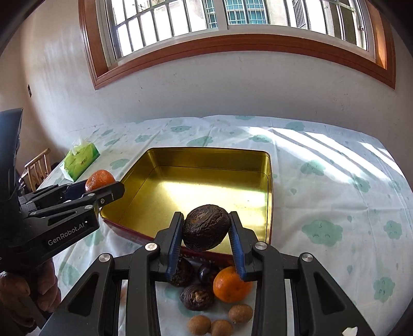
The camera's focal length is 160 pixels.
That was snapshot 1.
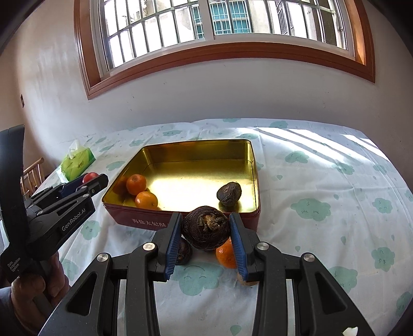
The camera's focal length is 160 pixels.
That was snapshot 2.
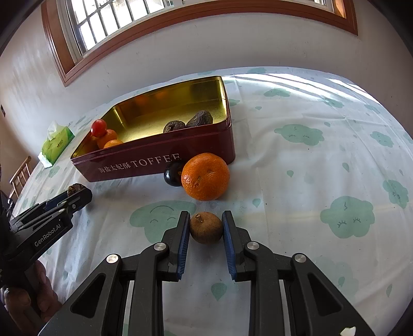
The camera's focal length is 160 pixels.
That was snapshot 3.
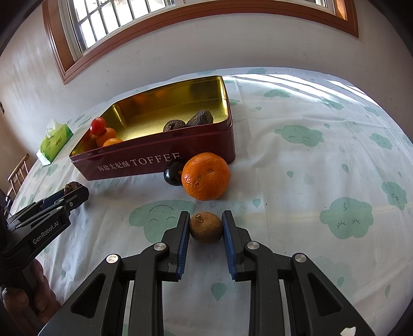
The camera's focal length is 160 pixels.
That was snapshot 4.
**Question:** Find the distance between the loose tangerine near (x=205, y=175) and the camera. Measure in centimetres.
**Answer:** 12.3

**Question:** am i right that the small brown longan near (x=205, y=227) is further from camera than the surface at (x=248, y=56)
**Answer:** nope

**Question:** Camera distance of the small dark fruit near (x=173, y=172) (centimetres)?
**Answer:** 14.9

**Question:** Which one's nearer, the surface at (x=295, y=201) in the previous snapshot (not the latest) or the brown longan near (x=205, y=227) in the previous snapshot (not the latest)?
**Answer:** brown longan near (x=205, y=227) in the previous snapshot (not the latest)

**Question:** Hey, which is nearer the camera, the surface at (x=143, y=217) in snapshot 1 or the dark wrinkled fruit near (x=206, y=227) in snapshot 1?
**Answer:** dark wrinkled fruit near (x=206, y=227) in snapshot 1

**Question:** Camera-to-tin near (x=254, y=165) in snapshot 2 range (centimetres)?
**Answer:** 23.4

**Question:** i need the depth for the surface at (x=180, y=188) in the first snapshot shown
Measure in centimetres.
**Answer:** 28.2

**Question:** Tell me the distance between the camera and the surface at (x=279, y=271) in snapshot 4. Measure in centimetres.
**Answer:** 6.1

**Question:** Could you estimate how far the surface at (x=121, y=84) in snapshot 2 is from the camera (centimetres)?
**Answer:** 62.7

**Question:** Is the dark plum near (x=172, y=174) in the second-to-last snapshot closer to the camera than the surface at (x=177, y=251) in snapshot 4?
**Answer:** nope

